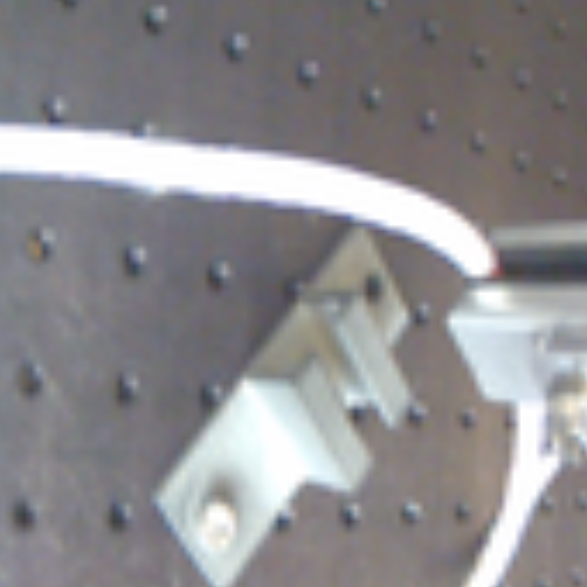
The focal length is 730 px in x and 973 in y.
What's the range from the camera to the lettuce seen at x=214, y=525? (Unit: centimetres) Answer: no lettuce in this image
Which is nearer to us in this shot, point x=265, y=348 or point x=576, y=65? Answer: point x=265, y=348
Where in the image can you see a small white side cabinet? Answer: small white side cabinet not visible
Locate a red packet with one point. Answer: no red packet in this image
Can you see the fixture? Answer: yes
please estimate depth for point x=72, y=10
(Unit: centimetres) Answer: 17.8 cm
